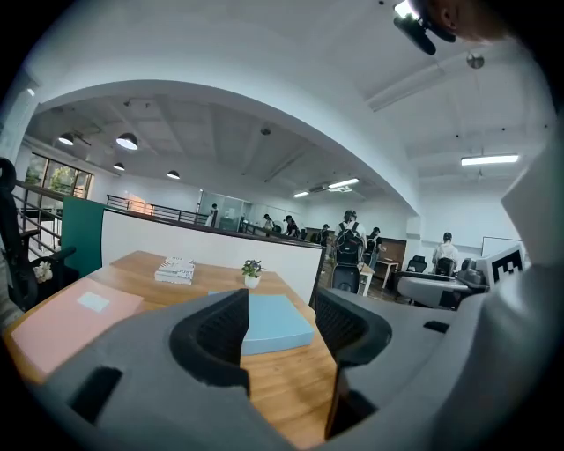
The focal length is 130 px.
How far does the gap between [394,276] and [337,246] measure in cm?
274.2

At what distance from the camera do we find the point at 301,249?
43.09 inches

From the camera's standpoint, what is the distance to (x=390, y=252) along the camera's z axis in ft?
10.996

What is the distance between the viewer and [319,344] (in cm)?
33.2

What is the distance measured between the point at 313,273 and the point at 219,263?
806 mm

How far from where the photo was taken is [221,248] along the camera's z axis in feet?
2.752

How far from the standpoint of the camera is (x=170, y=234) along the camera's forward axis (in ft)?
2.291

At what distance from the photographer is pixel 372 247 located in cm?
302.3

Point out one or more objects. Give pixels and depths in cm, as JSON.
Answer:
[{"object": "blue box", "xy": [274, 321], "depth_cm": 35.4}, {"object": "white partition", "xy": [211, 246], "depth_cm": 81.2}]

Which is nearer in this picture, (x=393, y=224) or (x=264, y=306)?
(x=264, y=306)

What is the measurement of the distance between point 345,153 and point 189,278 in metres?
1.864

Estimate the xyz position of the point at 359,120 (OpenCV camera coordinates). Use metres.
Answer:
(1.139, -1.523, 1.485)

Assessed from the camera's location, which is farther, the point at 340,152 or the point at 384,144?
the point at 384,144

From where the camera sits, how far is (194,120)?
2735mm

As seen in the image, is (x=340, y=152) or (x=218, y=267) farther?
(x=340, y=152)

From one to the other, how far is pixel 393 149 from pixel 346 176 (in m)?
2.324

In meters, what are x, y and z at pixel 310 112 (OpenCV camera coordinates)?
(0.306, -1.167, 1.129)

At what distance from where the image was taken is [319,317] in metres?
0.086
